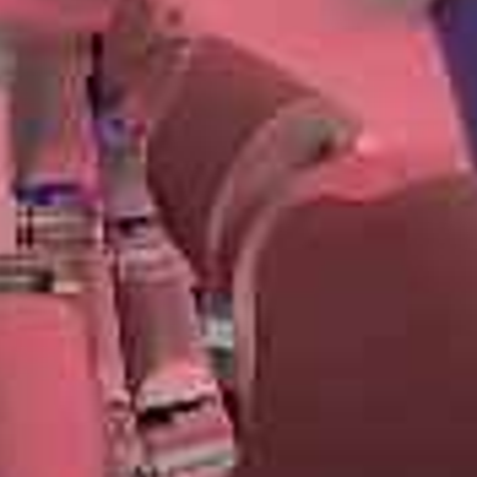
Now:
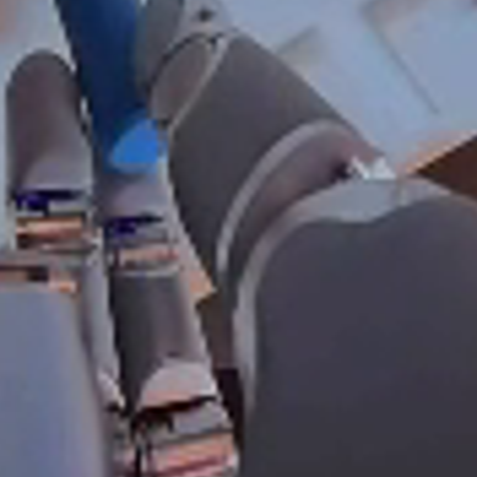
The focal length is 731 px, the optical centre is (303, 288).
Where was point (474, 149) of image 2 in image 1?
out of view
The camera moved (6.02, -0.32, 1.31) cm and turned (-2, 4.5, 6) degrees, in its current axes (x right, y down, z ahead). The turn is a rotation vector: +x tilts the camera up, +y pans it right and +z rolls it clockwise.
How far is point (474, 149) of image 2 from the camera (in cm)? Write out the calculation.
Match in image 1: out of view, so can't triangulate
Depth by eye ≈ 39.5 cm
